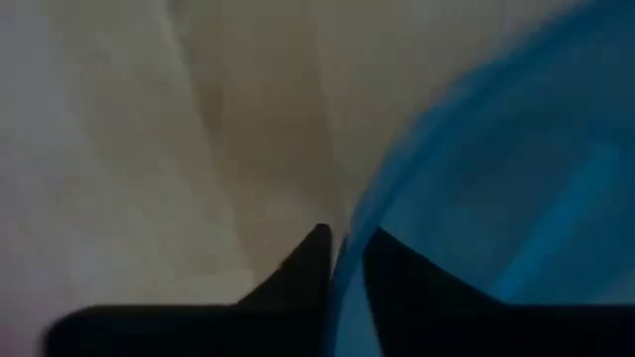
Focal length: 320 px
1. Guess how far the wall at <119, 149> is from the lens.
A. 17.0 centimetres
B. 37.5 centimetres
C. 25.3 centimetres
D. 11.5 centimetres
D
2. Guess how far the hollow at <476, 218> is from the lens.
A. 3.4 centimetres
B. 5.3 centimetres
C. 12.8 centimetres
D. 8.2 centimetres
C
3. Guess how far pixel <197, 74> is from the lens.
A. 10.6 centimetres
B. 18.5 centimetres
A
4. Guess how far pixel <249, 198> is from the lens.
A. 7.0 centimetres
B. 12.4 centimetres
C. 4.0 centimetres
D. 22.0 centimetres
B
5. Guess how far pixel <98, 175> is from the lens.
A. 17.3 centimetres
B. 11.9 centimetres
B
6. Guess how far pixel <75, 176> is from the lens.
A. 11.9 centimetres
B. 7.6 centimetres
A
